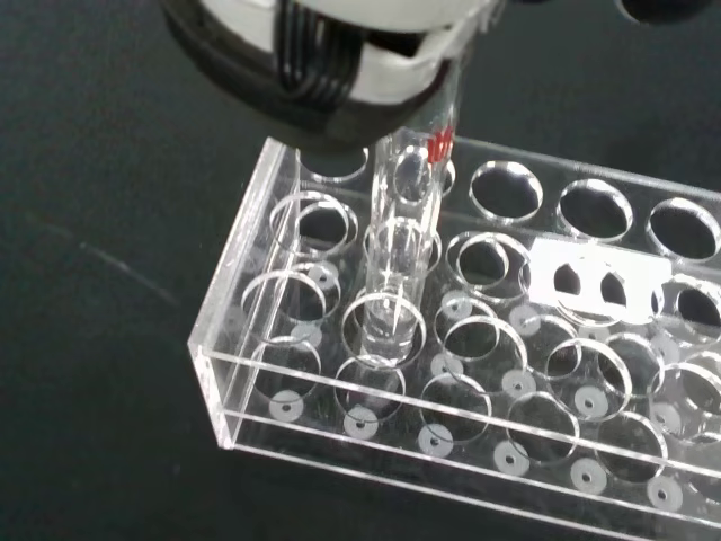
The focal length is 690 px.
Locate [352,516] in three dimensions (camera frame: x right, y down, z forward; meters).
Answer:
(-0.003, 0.072, 0.204)

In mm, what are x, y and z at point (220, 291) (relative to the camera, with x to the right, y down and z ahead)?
(-32, 4, 155)

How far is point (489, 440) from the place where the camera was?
0.702 feet

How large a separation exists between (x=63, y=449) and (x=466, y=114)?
0.628 feet

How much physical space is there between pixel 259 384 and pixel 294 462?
1.03 inches

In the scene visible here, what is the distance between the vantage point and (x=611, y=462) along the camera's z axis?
0.703ft

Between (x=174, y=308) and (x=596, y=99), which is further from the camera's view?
(x=596, y=99)

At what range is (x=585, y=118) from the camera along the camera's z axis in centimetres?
28.5

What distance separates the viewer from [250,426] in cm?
21.3

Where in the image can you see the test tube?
(401, 242)

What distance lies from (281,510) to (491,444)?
0.07 meters

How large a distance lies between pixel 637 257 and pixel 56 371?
17.6 cm

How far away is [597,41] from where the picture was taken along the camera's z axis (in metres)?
0.31

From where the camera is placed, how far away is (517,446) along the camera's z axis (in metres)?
0.21

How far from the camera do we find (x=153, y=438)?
21.1cm

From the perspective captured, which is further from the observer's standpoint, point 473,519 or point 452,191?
point 473,519

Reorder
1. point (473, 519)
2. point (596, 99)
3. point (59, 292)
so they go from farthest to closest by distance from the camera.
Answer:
1. point (596, 99)
2. point (59, 292)
3. point (473, 519)

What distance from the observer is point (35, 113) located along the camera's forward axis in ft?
0.87
